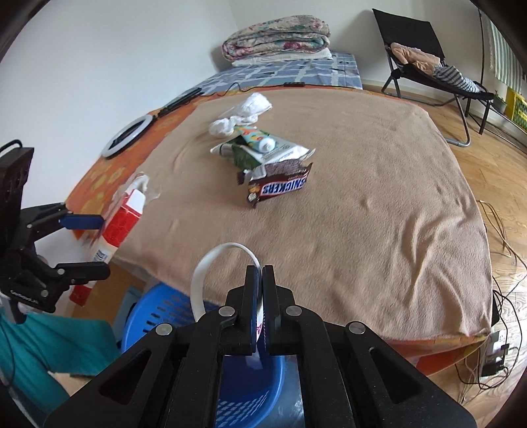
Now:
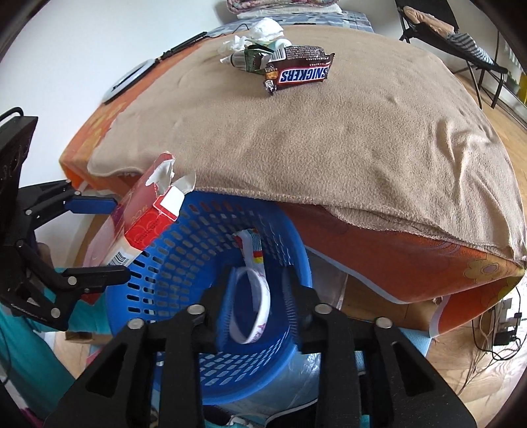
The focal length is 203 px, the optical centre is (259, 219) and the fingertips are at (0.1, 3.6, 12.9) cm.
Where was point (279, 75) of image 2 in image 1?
[261, 188]
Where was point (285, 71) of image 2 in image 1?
[266, 185]
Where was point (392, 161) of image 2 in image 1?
[349, 281]
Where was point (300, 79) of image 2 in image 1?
[280, 191]
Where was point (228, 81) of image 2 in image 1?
[218, 178]
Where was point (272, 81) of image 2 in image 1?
[255, 193]
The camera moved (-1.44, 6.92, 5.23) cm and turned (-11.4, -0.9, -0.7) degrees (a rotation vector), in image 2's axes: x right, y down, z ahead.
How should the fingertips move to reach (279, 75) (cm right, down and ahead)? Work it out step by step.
In image 1: (261, 188)
Lens distortion: too large to triangulate
Depth: about 17.1 cm
Right of the camera: about 2.1 cm
Down from the camera: about -14.9 cm
From the fingertips = (right, down, depth) - fingertips = (2.1, -14.9, 17.1) - (0.1, 3.6, 12.9) = (2.0, -18.5, 4.2) cm
Between the fingers? no
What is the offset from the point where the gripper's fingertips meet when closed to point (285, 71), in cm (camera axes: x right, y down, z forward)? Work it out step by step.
In image 1: (266, 185)
Lens distortion: too large to triangulate
Depth: about 16.7 cm
Right of the camera: about 2.7 cm
Down from the camera: about -15.2 cm
From the fingertips = (right, down, depth) - fingertips = (2.7, -15.2, 16.7) - (0.1, 3.6, 12.9) = (2.6, -18.8, 3.8) cm
Between the fingers? no
